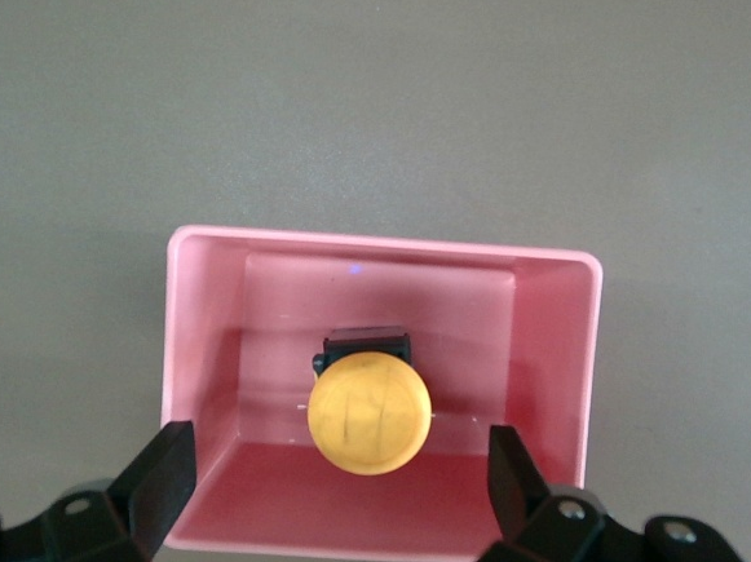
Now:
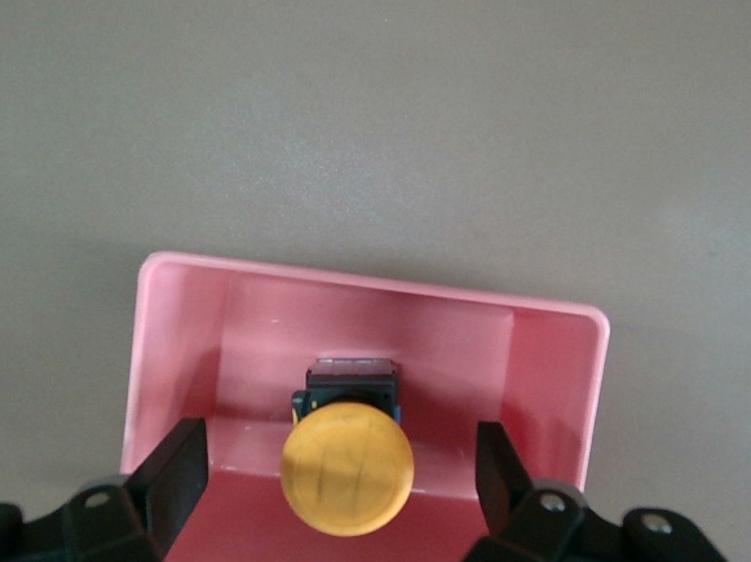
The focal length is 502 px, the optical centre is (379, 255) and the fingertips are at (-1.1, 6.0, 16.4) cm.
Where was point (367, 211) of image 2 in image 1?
[371, 188]
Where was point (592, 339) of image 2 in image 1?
[587, 285]
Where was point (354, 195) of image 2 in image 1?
[358, 174]
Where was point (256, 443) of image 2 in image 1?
[279, 415]
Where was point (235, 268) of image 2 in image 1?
[254, 238]
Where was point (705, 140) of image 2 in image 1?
[684, 102]
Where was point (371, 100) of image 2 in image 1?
[369, 84]
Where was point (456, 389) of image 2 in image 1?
[465, 352]
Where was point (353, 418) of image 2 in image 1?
[372, 364]
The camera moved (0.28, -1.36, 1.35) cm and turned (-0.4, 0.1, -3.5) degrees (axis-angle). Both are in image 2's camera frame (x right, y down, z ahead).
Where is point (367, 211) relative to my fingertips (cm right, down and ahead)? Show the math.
Match in image 1: (371, 188)
Lens distortion: small
Corrected for the turn = (371, 188) rotated by (0.4, -0.1, 3.5) degrees = (374, 184)
Disparity in y = 184 - 211 = -27 px
Pixels from centre = 184 - 255 = -71 px
Depth = (focal length × move down - pixels from centre × move ahead) / disparity = (502 × (-1.36) - (-71) × 1.35) / (-27) = (-682.72 - (-95.85)) / (-27) = -586.87 / (-27) = 21.7 cm
Right of the camera = (x - centre x) × depth / focal length = (367 - 379) × 21.7 / 502 = -0.5 cm
Down from the camera = (y - centre y) × depth / focal length = (211 - 255) × 21.7 / 502 = -1.9 cm
Offset = (right, down, depth) - fingertips = (-0.5, -1.9, 21.7) - (-1.1, 6.0, 16.4) = (0.6, -7.9, 5.3) cm
Between the fingers? no
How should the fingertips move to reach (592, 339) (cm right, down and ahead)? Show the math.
Match in image 1: (587, 285)
Lens distortion: small
Corrected for the turn = (587, 285) rotated by (0.4, -0.1, 3.5) degrees = (584, 294)
Disparity in y = 294 - 339 = -45 px
Pixels from centre = 294 - 255 = 39 px
Depth = (focal length × move down - pixels from centre × move ahead) / disparity = (502 × (-1.36) - 39 × 1.35) / (-45) = (-682.72 - 52.65) / (-45) = -735.37 / (-45) = 16.3 cm
Right of the camera = (x - centre x) × depth / focal length = (592 - 379) × 16.3 / 502 = 6.9 cm
Down from the camera = (y - centre y) × depth / focal length = (339 - 255) × 16.3 / 502 = 2.7 cm
Offset = (right, down, depth) - fingertips = (6.9, 2.7, 16.3) - (-1.1, 6.0, 16.4) = (8.0, -3.3, -0.1) cm
Between the fingers? no
